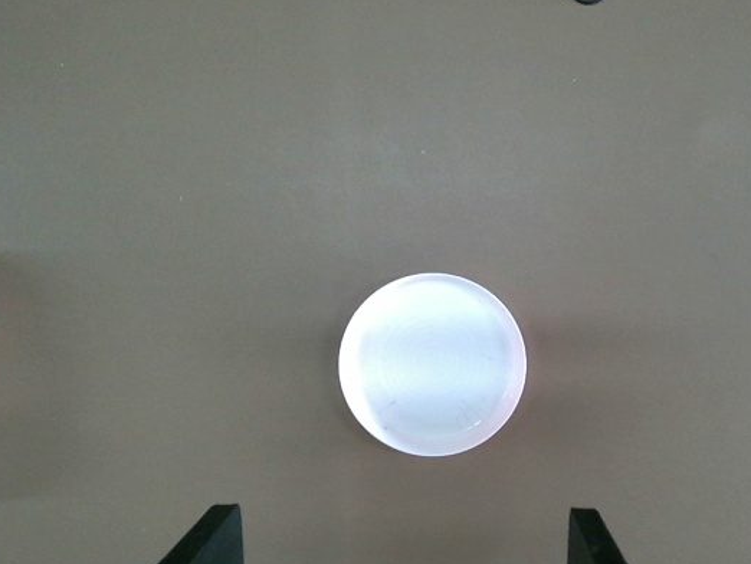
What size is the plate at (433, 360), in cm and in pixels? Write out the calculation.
True size ≈ 18.4 cm
Edge pixels: (338, 364), (525, 364)
Apparent size = 525 - 338 = 187 px
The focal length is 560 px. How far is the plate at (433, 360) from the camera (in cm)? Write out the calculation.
Distance from the camera = focal length × true size / apparent size = 560 × 18.4 / 187 = 55.1 cm
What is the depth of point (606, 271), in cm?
55.6
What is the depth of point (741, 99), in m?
0.54
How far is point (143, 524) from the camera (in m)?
0.58
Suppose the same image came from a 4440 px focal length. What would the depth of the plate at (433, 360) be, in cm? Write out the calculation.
Distance from the camera = focal length × true size / apparent size = 4440 × 18.4 / 187 = 436.9 cm
